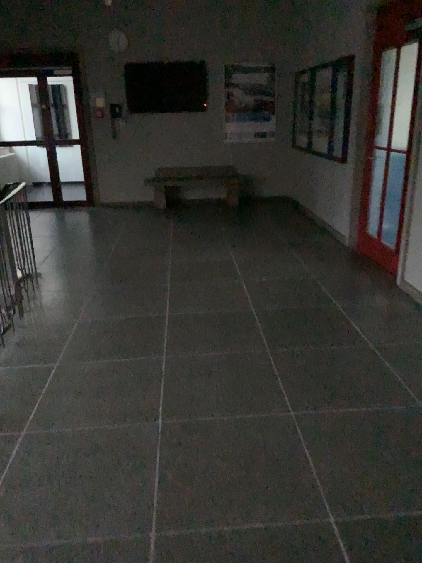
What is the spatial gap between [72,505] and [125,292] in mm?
2358

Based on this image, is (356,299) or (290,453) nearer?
(290,453)

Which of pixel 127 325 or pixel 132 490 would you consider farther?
pixel 127 325

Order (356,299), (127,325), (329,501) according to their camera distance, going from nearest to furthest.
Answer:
(329,501) → (127,325) → (356,299)

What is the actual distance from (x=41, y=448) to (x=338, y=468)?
1.38 meters

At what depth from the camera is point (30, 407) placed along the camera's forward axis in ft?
8.43

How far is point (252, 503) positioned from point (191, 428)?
550 mm

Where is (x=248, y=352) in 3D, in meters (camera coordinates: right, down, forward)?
(0.25, 0.50, 3.05)

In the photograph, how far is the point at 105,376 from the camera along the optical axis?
2830 millimetres

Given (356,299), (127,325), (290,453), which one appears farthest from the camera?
(356,299)

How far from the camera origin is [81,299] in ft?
13.1

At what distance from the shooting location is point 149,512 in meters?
1.86

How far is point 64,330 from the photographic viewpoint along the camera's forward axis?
11.3 ft

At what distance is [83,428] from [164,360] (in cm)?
75

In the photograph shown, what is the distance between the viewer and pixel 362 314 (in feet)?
11.6

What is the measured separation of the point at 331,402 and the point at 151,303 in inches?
72.0

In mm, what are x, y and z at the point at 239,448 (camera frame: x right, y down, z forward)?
(138, 812, 2188)

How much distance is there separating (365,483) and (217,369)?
3.70ft

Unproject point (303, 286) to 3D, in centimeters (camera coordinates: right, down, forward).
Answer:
(82, 9, 410)

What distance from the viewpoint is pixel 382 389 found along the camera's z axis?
8.57ft

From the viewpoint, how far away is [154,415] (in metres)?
2.45

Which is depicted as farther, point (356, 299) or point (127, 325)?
point (356, 299)

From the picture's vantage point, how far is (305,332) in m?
3.29
